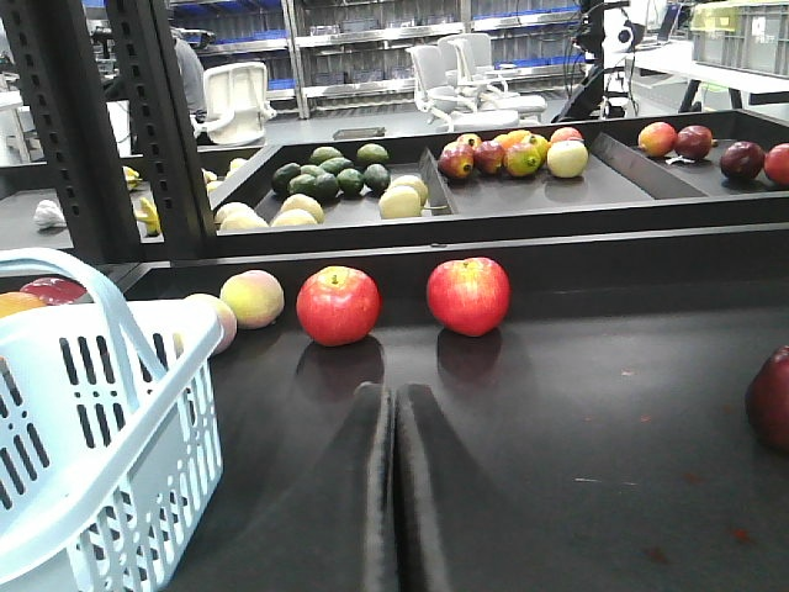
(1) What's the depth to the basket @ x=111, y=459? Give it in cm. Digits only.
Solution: 32.4
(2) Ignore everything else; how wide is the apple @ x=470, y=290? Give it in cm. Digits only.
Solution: 9.7
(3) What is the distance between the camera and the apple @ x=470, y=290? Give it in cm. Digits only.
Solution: 69.2
